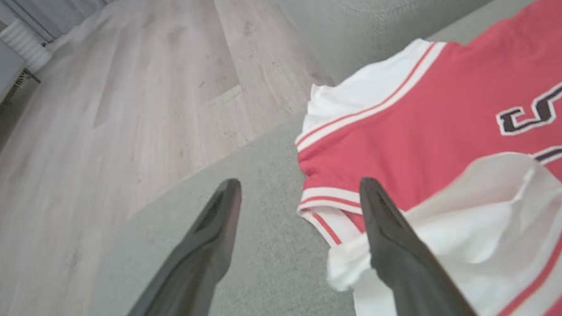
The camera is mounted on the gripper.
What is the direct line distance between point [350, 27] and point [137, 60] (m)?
1.559 m

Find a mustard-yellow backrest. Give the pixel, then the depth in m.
not in view

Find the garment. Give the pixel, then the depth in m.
[527, 60], 0.216 m

